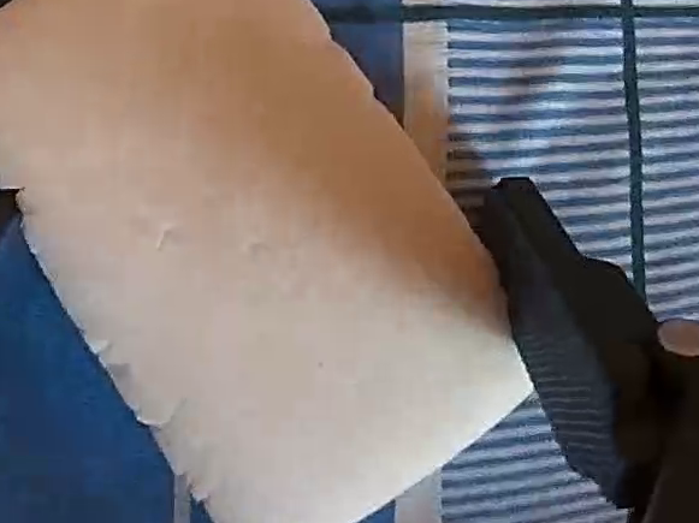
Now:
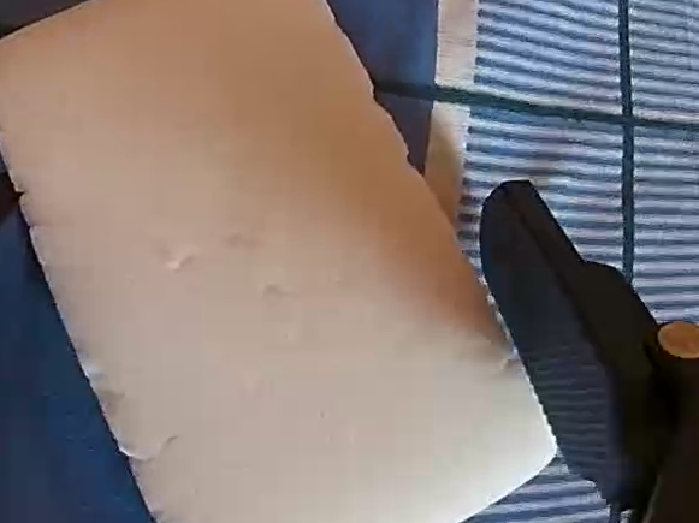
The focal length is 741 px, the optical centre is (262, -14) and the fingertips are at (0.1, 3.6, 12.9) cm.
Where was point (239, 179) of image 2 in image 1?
[210, 148]
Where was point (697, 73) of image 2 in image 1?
out of view
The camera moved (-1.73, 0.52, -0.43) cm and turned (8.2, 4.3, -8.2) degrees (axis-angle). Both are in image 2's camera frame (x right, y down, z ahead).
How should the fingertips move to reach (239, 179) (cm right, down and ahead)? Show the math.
Match in image 1: (210, 148)
Lens distortion: small
Corrected for the turn = (210, 148) rotated by (-8.2, -4.3, 8.2) degrees = (119, 252)
Disparity in x = 119 - 239 = -120 px
Pixels from centre = 119 - 262 = -143 px
Depth = (focal length × move right - pixels from centre × move ahead) / disparity = (741 × (-1.73) - (-143) × (-0.43)) / (-120) = (-1281.93 - 61.49) / (-120) = -1343.42 / (-120) = 11.2 cm
Right of the camera = (x - centre x) × depth / focal length = (239 - 262) × 11.2 / 741 = -0.3 cm
Down from the camera = (y - centre y) × depth / focal length = (179 - (-14)) × 11.2 / 741 = 2.9 cm
Offset = (right, down, depth) - fingertips = (-0.3, 2.9, 11.2) - (0.1, 3.6, 12.9) = (-0.4, -0.7, -1.7) cm
If I closed now, would that point be between the fingertips? maybe
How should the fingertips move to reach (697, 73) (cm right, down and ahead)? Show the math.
Match in image 1: out of view, so can't triangulate
Estimated depth ≈ 14.2 cm
Right of the camera ≈ 9.6 cm
Down from the camera ≈ 1.9 cm
Offset = (right, down, depth) - fingertips = (9.6, 1.9, 14.2) - (0.1, 3.6, 12.9) = (9.5, -1.7, 1.3) cm
If I closed now, would that point be between the fingertips? no
